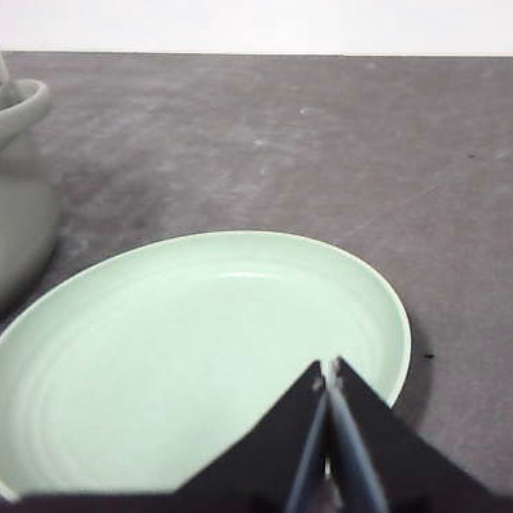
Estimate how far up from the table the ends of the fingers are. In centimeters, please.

12.1 centimetres

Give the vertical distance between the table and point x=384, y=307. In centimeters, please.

2.0 centimetres

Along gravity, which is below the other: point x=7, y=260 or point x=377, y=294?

Point x=377, y=294

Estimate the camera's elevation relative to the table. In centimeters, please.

21.6 centimetres

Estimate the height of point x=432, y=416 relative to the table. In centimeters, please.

0.0 centimetres

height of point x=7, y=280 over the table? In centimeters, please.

3.4 centimetres

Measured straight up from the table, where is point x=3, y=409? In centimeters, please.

1.6 centimetres

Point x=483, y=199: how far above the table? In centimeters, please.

0.0 centimetres

